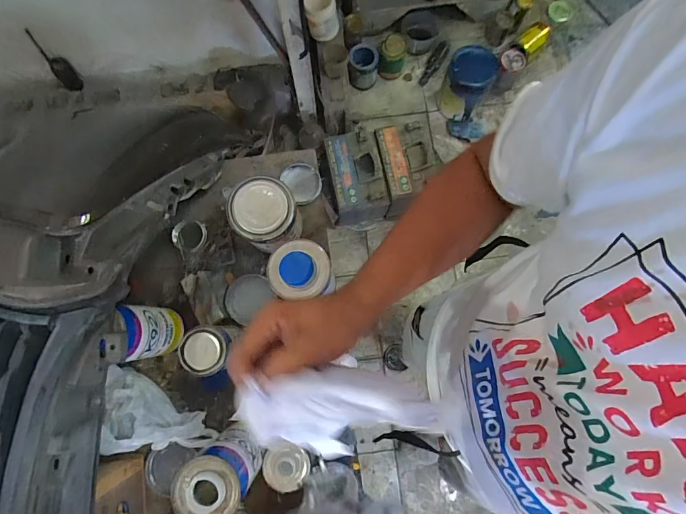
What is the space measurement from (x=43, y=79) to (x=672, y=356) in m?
1.77

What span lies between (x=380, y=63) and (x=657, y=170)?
1.52 m

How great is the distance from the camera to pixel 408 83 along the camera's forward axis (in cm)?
167.8

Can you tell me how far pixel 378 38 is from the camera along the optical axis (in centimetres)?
163.9

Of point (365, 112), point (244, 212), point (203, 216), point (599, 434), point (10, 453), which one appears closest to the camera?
point (599, 434)

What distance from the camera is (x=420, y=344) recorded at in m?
0.62

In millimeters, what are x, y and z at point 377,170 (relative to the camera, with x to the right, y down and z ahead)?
(112, -284, 1288)

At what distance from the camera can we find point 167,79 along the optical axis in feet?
4.60

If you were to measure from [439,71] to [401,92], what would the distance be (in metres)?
0.17

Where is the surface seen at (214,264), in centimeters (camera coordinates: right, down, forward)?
(-23.6, 1.3, 72.1)

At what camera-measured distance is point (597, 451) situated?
0.818 ft

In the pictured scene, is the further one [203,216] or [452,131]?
[452,131]

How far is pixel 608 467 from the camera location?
0.772 ft

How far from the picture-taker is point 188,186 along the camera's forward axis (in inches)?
25.86

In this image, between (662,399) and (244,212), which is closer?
(662,399)

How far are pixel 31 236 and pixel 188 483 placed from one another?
1.152ft

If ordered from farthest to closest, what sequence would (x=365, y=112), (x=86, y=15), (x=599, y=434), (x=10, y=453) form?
1. (x=365, y=112)
2. (x=86, y=15)
3. (x=10, y=453)
4. (x=599, y=434)

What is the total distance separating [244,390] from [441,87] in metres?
1.54

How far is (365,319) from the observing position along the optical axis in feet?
1.12

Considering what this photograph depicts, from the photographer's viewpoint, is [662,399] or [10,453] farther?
[10,453]

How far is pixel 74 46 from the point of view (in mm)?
1252

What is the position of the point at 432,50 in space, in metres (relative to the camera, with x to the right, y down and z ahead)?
(0.378, -0.875, 1.662)

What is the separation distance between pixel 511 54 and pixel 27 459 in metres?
1.82
